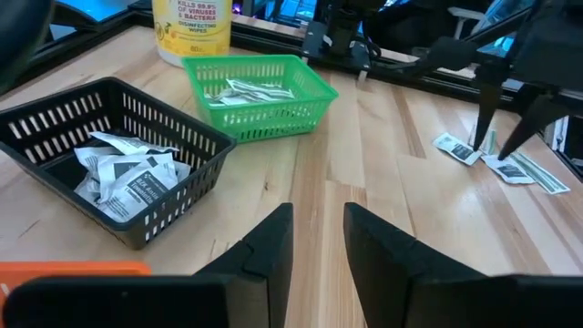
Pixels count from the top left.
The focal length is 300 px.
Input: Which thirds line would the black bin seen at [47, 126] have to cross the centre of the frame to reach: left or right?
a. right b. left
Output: a. right
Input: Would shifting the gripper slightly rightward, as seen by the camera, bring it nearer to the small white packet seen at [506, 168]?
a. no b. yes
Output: b. yes
